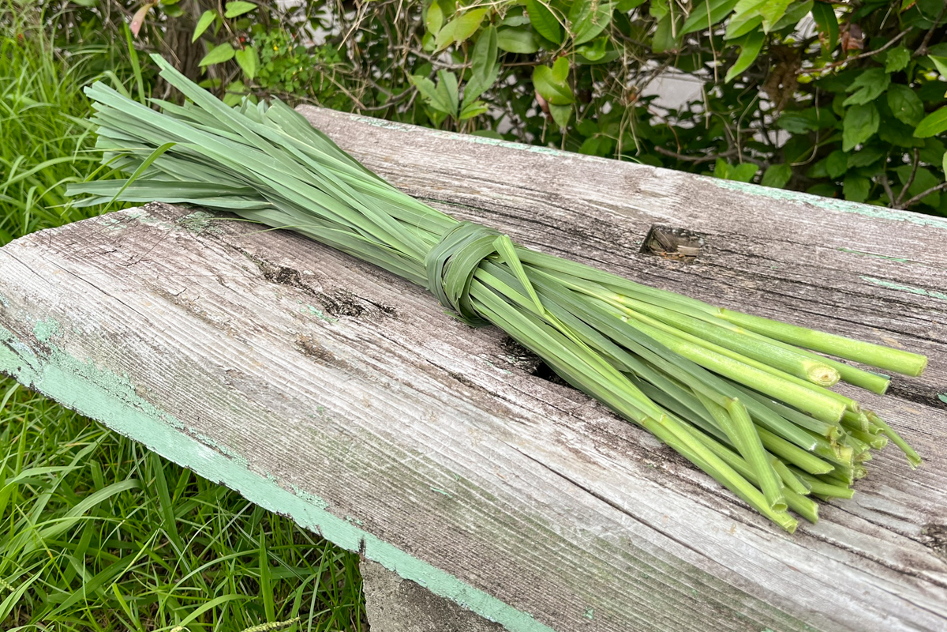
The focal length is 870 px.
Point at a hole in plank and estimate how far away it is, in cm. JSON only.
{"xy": [672, 242], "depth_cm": 49.9}
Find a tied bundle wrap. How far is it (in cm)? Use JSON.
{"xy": [459, 267], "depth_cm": 41.8}
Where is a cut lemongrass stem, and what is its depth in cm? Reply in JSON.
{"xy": [744, 320], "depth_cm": 38.4}
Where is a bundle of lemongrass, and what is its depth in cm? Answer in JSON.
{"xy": [533, 295], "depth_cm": 40.0}
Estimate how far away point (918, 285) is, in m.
0.452
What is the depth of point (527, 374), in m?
0.408
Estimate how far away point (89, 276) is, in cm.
45.6
